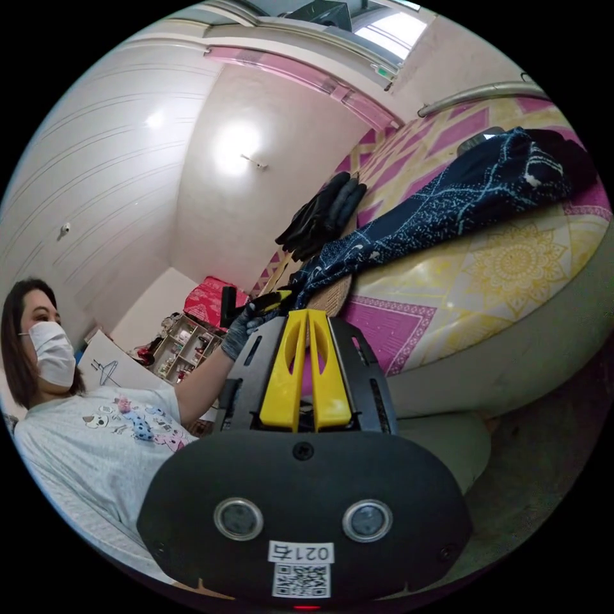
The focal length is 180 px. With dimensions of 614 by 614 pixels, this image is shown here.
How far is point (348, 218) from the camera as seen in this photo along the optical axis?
56.3 centimetres

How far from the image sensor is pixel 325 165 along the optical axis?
1722mm

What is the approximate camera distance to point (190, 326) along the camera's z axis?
3.042 m

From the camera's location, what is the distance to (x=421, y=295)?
15.6 centimetres

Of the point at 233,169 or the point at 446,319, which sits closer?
the point at 446,319

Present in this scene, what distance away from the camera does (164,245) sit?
109.94 inches

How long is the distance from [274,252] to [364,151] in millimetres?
1886

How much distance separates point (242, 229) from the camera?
2.546 m

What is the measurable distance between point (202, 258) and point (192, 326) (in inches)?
51.98

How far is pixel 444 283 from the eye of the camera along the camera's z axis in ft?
0.440

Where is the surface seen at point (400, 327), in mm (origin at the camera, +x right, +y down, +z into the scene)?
(89, 15, 163)

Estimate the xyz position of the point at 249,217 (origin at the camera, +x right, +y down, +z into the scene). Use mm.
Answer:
(-882, -1382, 2388)

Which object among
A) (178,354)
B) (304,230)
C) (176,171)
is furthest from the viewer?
(178,354)

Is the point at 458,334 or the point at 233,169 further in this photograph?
the point at 233,169

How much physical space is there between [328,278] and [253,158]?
8.049 feet

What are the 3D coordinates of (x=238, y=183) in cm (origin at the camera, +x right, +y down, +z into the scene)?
(-96.2, -176.1, 202.1)

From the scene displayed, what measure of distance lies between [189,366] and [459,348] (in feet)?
11.560

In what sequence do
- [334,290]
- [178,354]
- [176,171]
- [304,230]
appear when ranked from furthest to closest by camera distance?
1. [178,354]
2. [176,171]
3. [304,230]
4. [334,290]

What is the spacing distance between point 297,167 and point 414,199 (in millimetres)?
2209

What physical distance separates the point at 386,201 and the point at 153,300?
13.813 feet

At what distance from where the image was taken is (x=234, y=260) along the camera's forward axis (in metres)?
2.993

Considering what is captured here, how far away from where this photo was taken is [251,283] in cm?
327.3
